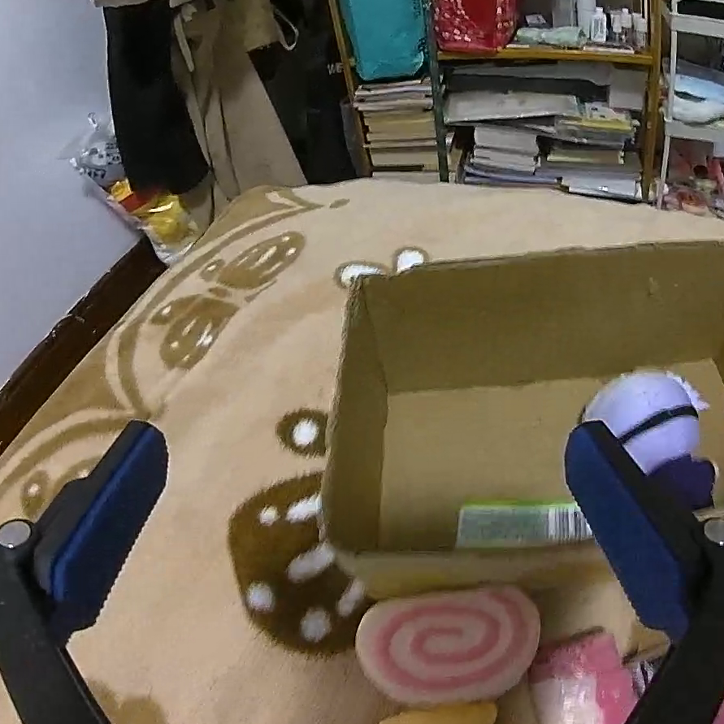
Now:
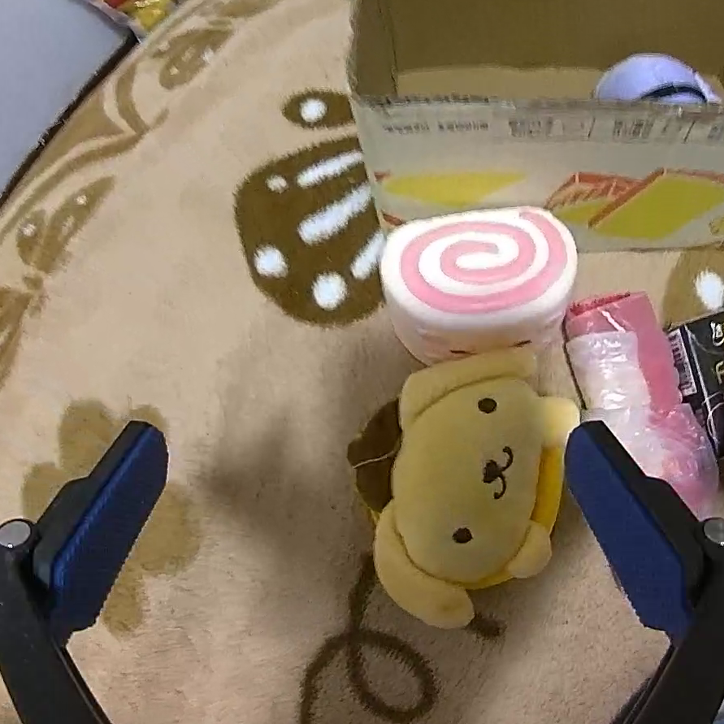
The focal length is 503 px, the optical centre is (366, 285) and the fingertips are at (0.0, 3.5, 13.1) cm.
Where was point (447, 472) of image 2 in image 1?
out of view
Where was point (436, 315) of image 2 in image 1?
[401, 692]
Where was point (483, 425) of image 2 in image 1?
out of view
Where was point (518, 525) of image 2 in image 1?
out of view
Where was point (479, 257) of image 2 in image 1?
[445, 642]
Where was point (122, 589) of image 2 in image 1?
out of view
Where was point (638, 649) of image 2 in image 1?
out of view
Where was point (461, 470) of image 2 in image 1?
out of view
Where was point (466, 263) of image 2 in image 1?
[431, 647]
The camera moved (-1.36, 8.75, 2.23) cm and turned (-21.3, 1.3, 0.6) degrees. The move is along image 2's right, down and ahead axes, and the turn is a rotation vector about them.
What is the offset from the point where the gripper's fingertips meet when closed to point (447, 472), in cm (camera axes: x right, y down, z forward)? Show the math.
Match in image 1: out of view, so can't triangulate
Estimated depth ≈ 16.1 cm
Right of the camera ≈ 2.8 cm
Down from the camera ≈ 6.4 cm
From the fingertips = (right, down, depth) - fingertips = (2.8, 6.4, 16.1) - (0.0, 3.5, 13.1) = (2.8, 2.9, 3.0) cm
If I closed now, would that point be between the fingertips? no
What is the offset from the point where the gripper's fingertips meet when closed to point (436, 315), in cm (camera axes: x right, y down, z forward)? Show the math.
Match in image 1: (401, 692)
Lens distortion: too large to triangulate
Estimated depth ≈ 18.0 cm
Right of the camera = (x - centre x) × depth / focal length = (436 - 366) × 18.0 / 503 = 2.5 cm
Down from the camera = (y - centre y) × depth / focal length = (315 - 285) × 18.0 / 503 = 1.1 cm
From the fingertips = (right, down, depth) - fingertips = (2.5, 1.1, 18.0) - (0.0, 3.5, 13.1) = (2.5, -2.4, 4.9) cm
If I closed now, would that point be between the fingertips? no
